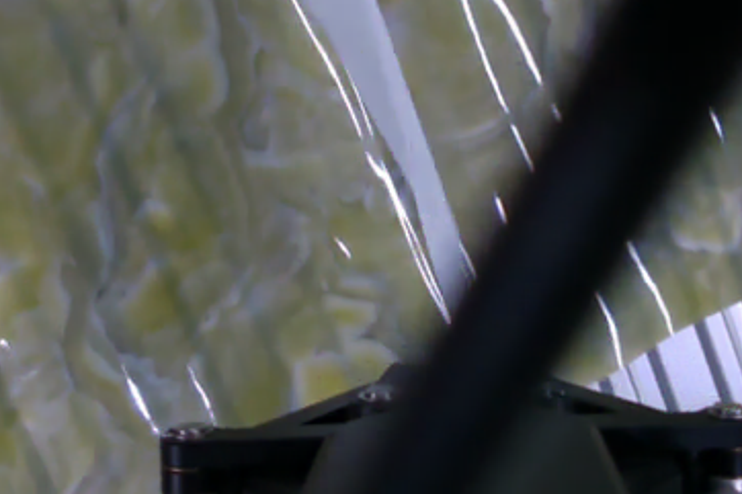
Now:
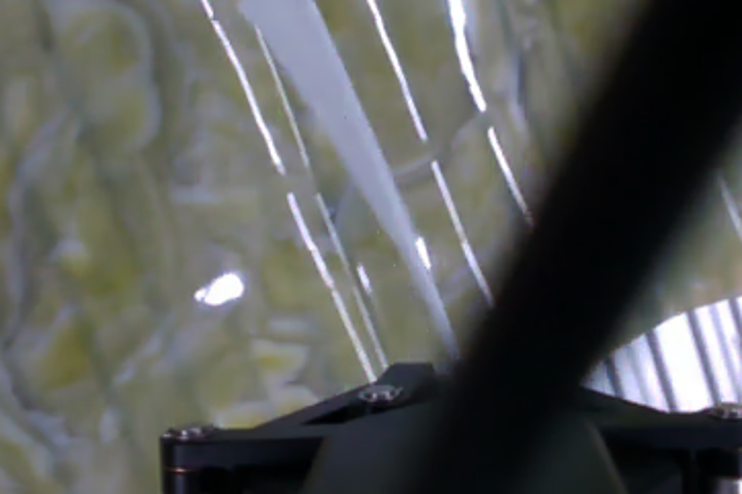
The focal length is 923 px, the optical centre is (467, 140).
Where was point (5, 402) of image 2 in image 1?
[100, 345]
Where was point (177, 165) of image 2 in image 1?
[246, 130]
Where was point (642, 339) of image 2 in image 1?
[739, 308]
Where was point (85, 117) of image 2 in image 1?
[159, 86]
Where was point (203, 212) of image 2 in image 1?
[273, 174]
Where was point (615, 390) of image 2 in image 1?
[705, 358]
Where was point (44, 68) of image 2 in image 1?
[120, 41]
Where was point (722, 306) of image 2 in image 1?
out of view
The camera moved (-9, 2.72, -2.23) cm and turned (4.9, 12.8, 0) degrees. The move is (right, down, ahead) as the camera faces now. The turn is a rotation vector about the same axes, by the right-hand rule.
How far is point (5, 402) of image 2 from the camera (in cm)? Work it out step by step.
In image 1: (100, 345)
Lens distortion: small
Corrected for the turn = (100, 345) rotated by (-4.9, -12.8, 0) degrees = (-181, 463)
Shift in x = -181 - 5 = -186 px
Pixels from centre = -181 - 467 = -648 px
Depth = (focal length * move right - pixels from centre * move ahead) / shift = (923 * (-9) - (-648) * (-2.23)) / (-186) = (-8307 - 1445.04) / (-186) = -9752.04 / (-186) = 52.4 cm
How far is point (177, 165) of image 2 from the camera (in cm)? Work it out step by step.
In image 1: (246, 130)
Lens distortion: small
Corrected for the turn = (246, 130) rotated by (-4.9, -12.8, 0) degrees = (10, 212)
Shift in x = 10 - 177 = -167 px
Pixels from centre = 10 - 467 = -457 px
Depth = (focal length * move right - pixels from centre * move ahead) / shift = (923 * (-9) - (-457) * (-2.23)) / (-167) = (-8307 - 1019.11) / (-167) = -9326.11 / (-167) = 55.8 cm
